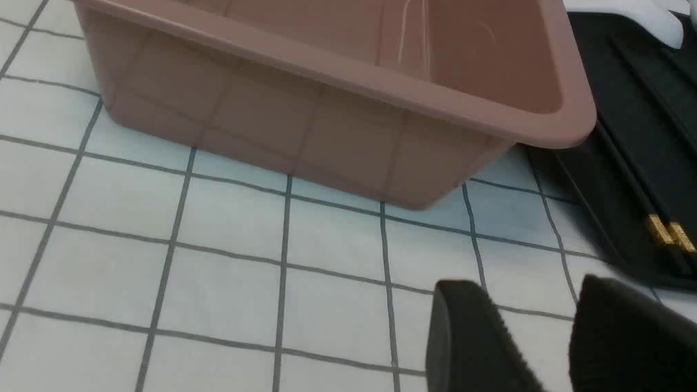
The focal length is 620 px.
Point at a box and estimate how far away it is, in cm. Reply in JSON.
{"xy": [293, 122], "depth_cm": 26.2}
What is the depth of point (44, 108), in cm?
29.3
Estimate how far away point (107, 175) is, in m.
0.28
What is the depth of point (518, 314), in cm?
28.8
